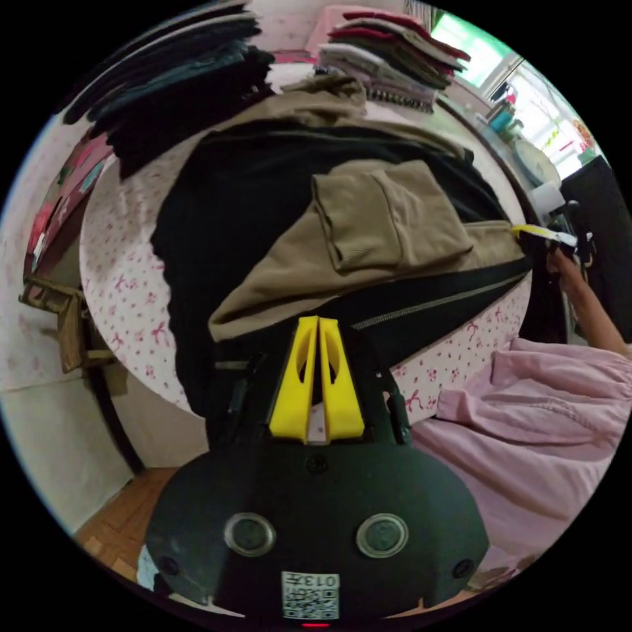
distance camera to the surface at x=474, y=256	233mm
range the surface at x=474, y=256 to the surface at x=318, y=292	277mm
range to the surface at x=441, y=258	198mm
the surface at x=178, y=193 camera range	192mm
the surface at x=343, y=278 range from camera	189mm
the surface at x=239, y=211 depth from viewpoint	204mm
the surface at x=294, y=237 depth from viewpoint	187mm
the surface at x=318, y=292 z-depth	194mm
